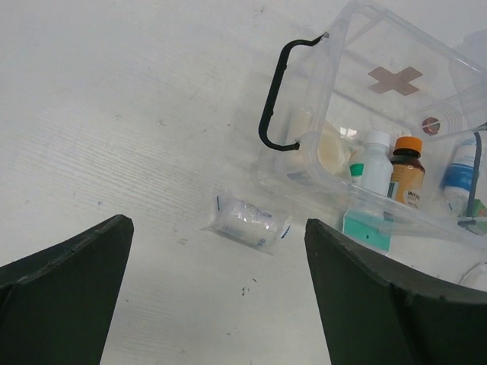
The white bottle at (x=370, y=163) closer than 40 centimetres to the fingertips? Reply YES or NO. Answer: YES
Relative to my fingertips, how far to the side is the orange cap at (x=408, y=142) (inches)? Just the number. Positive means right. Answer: +8.5
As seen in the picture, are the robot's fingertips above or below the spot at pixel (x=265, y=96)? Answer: below
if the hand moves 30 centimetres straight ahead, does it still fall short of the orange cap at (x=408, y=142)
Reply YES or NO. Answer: NO
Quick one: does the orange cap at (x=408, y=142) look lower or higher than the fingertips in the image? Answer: higher
